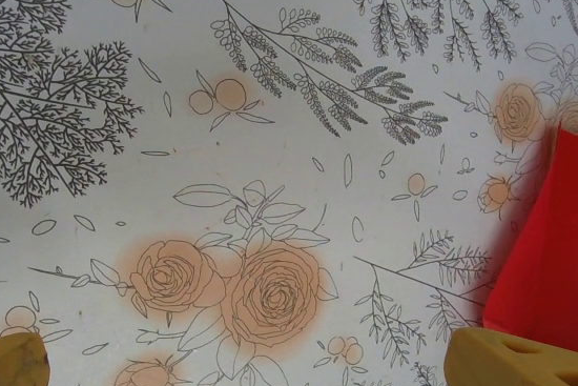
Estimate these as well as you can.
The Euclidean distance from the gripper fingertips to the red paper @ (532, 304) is 18.4cm.
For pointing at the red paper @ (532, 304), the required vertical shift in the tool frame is down.
